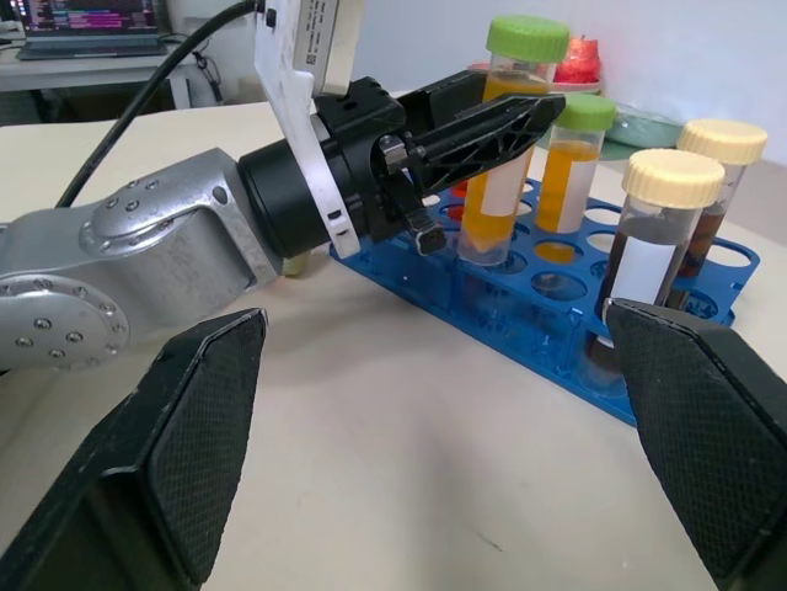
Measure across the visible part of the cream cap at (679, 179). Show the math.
True span ≈ 3.2 cm
Edge pixels: (627, 171), (720, 187)
Span in pixels = sqrt((720 - 627)^2 + (187 - 171)^2) = 94 px
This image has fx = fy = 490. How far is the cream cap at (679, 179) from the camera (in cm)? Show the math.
Depth = focal length * true span / span in pixels = 490 * 3.2 / 94 = 16.7 cm
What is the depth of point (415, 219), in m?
0.186
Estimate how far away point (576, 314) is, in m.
0.232
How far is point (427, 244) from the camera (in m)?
0.186
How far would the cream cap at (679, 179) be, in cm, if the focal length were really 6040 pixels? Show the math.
Depth = focal length * true span / span in pixels = 6040 * 3.2 / 94 = 205.6 cm
